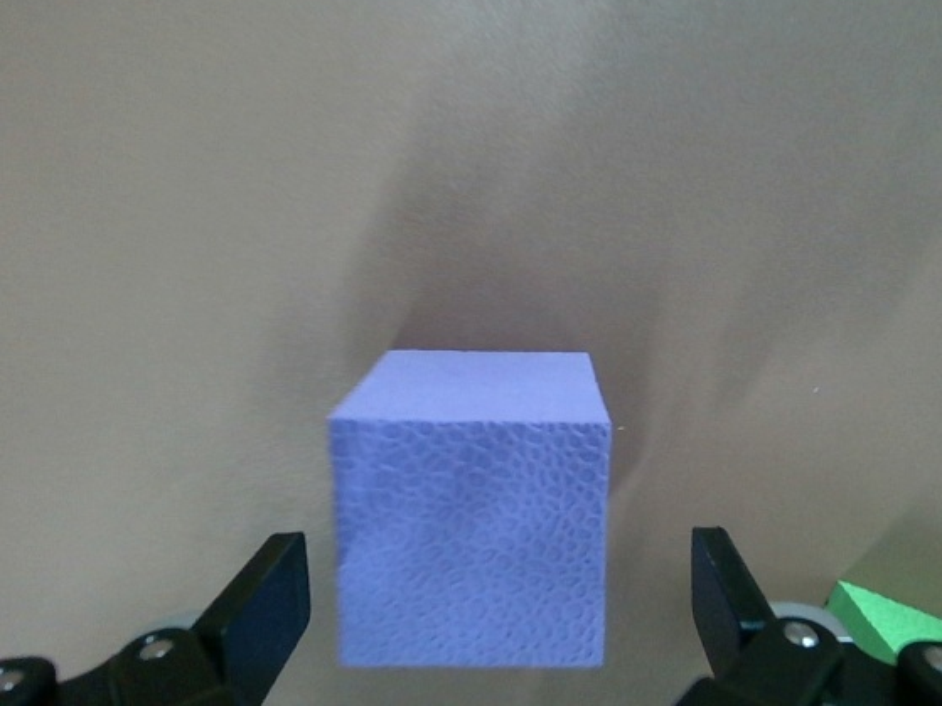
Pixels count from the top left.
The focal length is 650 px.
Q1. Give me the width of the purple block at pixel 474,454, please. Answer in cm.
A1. 5.8 centimeters.

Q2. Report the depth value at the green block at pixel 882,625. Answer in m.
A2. 0.193 meters.

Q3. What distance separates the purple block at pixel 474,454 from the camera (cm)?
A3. 13.8 centimeters.

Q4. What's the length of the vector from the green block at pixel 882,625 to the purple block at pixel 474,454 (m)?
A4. 0.143 meters.

